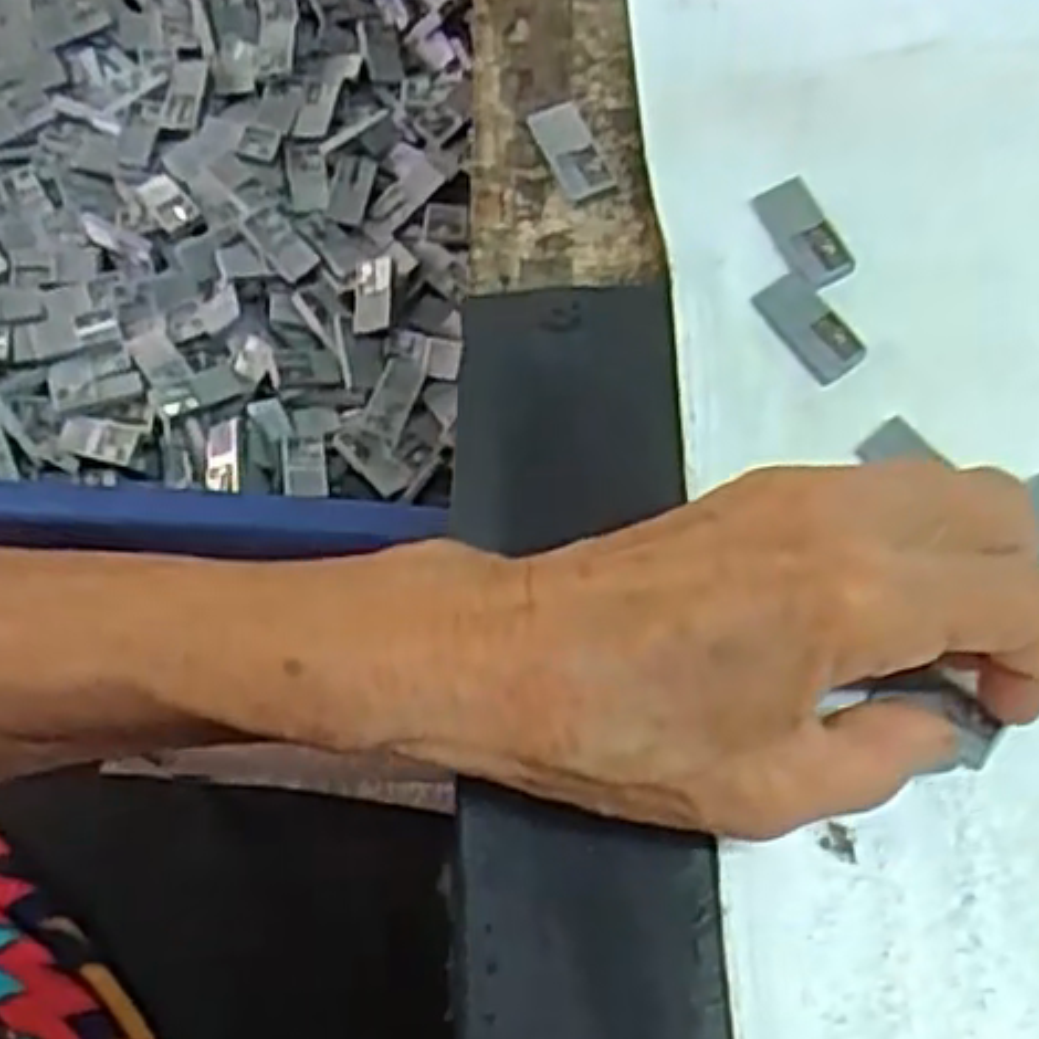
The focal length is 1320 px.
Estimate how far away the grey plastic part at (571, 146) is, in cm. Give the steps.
Endpoints: (548, 107), (594, 199)
True size ~ 2.6 cm
Apparent size = sqrt((594 - 548)**2 + (199 - 107)**2) = 103 px
Depth = focal length * true size / apparent size = 1320 * 2.6 / 103 = 33.3 cm
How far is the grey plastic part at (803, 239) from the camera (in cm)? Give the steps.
Endpoints: (772, 187), (834, 282)
True size ~ 2.8 cm
Apparent size = sqrt((834 - 772)**2 + (282 - 187)**2) = 113 px
Depth = focal length * true size / apparent size = 1320 * 2.8 / 113 = 32.7 cm
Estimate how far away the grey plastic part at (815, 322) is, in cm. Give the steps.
Endpoints: (771, 283), (848, 373)
True size ~ 2.8 cm
Apparent size = sqrt((848 - 771)**2 + (373 - 283)**2) = 118 px
Depth = focal length * true size / apparent size = 1320 * 2.8 / 118 = 31.3 cm
